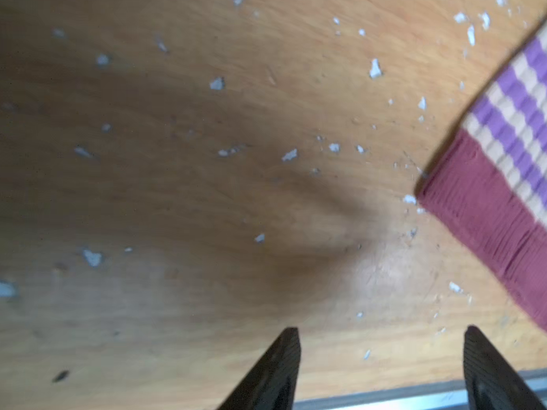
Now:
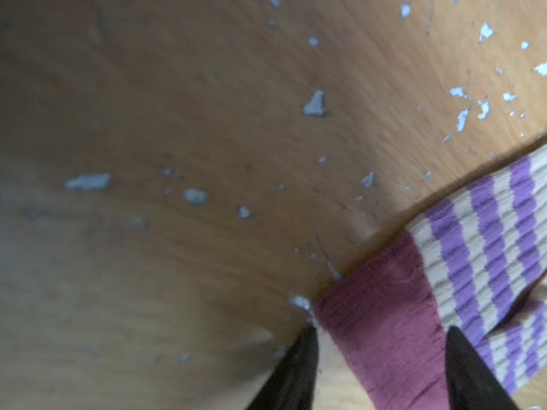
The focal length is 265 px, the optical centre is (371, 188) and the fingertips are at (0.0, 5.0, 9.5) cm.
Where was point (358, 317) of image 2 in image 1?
[449, 194]
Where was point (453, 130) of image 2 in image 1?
[468, 45]
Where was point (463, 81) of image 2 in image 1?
[461, 7]
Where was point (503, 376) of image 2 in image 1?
out of view
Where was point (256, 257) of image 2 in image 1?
[375, 175]
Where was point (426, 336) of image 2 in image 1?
[505, 203]
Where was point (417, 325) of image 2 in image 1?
[494, 195]
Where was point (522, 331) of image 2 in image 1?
out of view
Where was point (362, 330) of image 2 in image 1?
[455, 202]
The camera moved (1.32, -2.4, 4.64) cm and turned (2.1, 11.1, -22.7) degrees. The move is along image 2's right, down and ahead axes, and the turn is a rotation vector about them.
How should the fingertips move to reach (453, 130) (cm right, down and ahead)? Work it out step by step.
Match in image 1: (468, 45)
Lens distortion: small, but non-square pixels can throw off triangulation
Depth ≈ 10.1 cm
Right of the camera = (x - centre x) × depth / focal length = (453 - 371) × 10.1 / 265 = 3.1 cm
Down from the camera = (y - centre y) × depth / focal length = (130 - 188) × 10.1 / 265 = -2.2 cm
From the fingertips = (right, down, depth) - fingertips = (3.1, -2.2, 10.1) - (0.0, 5.0, 9.5) = (3.1, -7.2, 0.6) cm
Between the fingers? no
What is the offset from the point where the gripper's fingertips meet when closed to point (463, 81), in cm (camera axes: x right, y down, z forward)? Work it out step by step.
Match in image 1: (461, 7)
Lens distortion: small, but non-square pixels can throw off triangulation
Depth ≈ 9.7 cm
Right of the camera ≈ 3.4 cm
Down from the camera ≈ -3.6 cm
From the fingertips = (right, down, depth) - fingertips = (3.4, -3.6, 9.7) - (0.0, 5.0, 9.5) = (3.4, -8.6, 0.2) cm
Between the fingers? no
